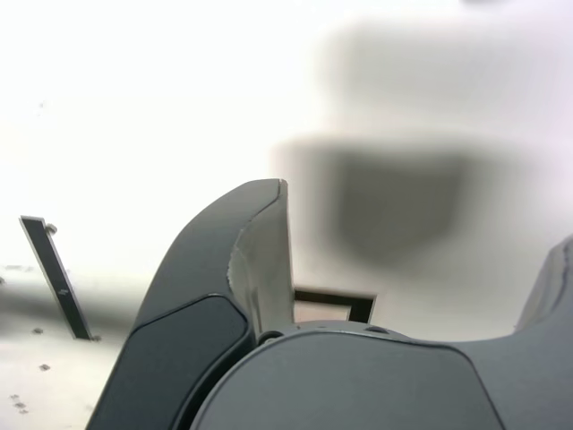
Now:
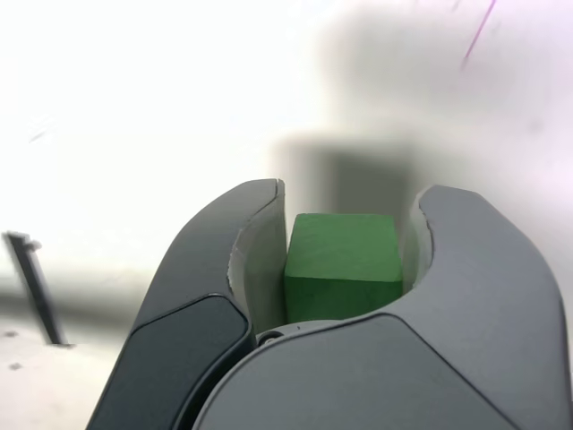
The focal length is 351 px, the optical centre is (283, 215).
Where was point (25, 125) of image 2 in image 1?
[29, 92]
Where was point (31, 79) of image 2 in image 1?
[30, 36]
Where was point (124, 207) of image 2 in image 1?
[138, 173]
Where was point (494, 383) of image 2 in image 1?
out of view
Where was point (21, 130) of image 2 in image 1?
[25, 98]
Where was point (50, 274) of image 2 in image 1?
[69, 260]
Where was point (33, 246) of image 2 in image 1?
[49, 230]
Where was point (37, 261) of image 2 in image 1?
[54, 245]
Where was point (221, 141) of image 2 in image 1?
[235, 83]
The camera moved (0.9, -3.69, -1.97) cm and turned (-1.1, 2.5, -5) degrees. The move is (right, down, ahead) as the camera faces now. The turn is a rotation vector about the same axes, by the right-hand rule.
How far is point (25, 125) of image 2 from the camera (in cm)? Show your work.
Same point in image 1: (29, 92)
Lens distortion: small
Corrected for the turn = (29, 92) rotated by (1.1, -2.5, 5) degrees = (15, 57)
Shift in y = 57 - 125 = -68 px
Pixels from centre = 57 - 215 = -158 px
Depth = (focal length · move down - pixels from centre · move ahead) / shift = (351 · (-3.69) - (-158) · (-1.97)) / (-68) = (-1295.19 - 311.26) / (-68) = -1606.45 / (-68) = 23.6 cm
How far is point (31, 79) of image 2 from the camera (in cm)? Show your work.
Same point in image 1: (30, 36)
Lens distortion: small
Corrected for the turn = (30, 36) rotated by (1.1, -2.5, 5) degrees = (21, -2)
Shift in y = -2 - 79 = -81 px
Pixels from centre = -2 - 215 = -217 px
Depth = (focal length · move down - pixels from centre · move ahead) / shift = (351 · (-3.69) - (-217) · (-1.97)) / (-81) = (-1295.19 - 427.49) / (-81) = -1722.68 / (-81) = 21.3 cm
